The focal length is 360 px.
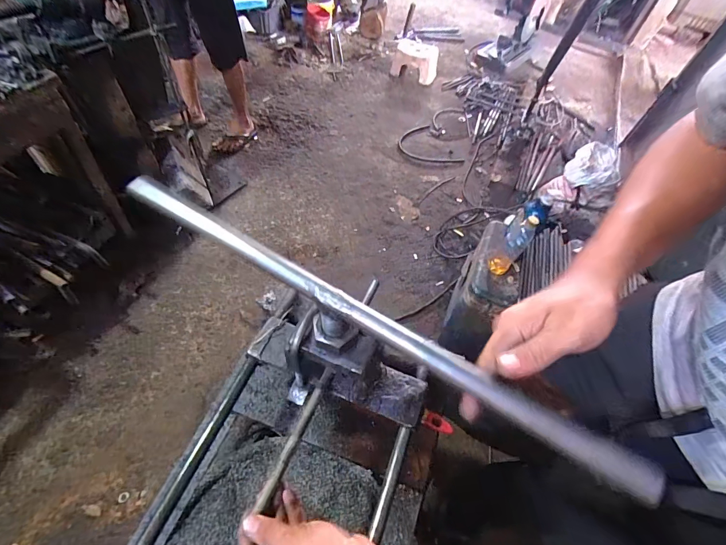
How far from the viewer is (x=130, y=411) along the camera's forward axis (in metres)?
1.049

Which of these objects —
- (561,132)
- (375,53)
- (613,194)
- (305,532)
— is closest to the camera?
(305,532)

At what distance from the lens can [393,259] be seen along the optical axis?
147.0cm

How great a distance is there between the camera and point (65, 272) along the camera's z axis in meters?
1.046

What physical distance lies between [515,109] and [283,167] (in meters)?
1.411

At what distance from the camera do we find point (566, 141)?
2039 mm

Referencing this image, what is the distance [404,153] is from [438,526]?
1.591 meters

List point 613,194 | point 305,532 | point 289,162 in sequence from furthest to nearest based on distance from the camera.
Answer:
1. point 289,162
2. point 613,194
3. point 305,532

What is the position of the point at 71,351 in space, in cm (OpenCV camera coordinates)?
(-92.3, 25.0, 114.7)

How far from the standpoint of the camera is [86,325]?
1.156m

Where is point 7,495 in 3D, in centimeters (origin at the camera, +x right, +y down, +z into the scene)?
(-89.7, 56.4, 91.3)

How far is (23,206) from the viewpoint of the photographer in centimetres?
112.6

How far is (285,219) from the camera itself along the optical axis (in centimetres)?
154.2

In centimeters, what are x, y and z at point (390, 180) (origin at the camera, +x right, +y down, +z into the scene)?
(13.1, -44.4, 174.3)

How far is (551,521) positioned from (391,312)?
28.98 inches

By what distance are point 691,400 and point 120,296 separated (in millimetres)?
1401

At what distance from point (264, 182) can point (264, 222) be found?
0.253 m

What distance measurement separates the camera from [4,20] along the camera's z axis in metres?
0.919

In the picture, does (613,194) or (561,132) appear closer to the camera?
(613,194)

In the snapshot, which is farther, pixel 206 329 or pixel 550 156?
pixel 550 156

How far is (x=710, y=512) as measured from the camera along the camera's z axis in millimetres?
349

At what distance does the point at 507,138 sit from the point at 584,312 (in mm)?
1930

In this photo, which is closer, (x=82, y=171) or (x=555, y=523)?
(x=555, y=523)
